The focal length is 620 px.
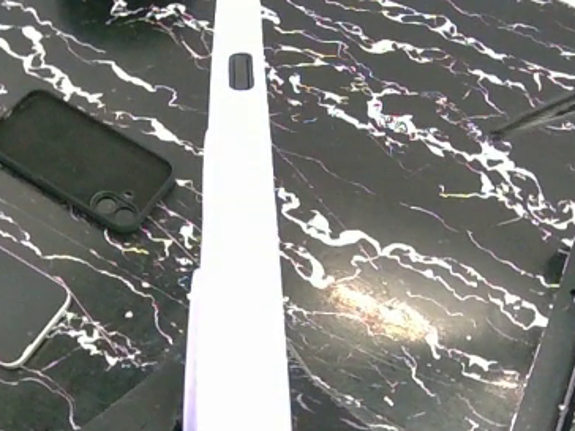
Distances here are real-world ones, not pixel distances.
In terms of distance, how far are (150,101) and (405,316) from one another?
287 millimetres

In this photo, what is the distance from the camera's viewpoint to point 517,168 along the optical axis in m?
0.58

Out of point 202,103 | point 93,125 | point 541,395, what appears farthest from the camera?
point 202,103

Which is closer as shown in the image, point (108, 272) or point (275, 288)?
point (275, 288)

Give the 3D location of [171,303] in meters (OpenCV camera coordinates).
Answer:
(-0.088, 0.067, 0.458)

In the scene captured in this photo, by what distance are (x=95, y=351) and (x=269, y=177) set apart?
0.36m

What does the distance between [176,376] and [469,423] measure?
0.40 meters

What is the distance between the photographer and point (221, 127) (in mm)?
120

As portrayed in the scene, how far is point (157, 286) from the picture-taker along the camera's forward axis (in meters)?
0.46

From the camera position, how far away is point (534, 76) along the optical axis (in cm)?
64.4

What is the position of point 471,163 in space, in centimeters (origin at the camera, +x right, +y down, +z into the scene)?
(16.6, -4.6, 57.5)

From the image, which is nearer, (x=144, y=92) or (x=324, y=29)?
(x=144, y=92)

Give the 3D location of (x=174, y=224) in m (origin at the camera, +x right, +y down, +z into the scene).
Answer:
(-0.091, 0.008, 0.492)

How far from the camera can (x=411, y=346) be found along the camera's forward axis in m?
0.47

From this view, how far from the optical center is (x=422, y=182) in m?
0.55

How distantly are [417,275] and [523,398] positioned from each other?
0.12 m

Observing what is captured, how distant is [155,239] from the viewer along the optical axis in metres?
0.48

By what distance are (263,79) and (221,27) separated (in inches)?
1.09

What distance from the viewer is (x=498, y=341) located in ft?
1.60

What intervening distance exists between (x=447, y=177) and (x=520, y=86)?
0.15 metres

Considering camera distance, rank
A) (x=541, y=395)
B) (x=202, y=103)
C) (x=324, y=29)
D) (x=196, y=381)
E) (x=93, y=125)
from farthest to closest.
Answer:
(x=324, y=29)
(x=202, y=103)
(x=93, y=125)
(x=541, y=395)
(x=196, y=381)

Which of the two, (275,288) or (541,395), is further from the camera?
(541,395)

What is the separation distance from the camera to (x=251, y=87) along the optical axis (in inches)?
5.23
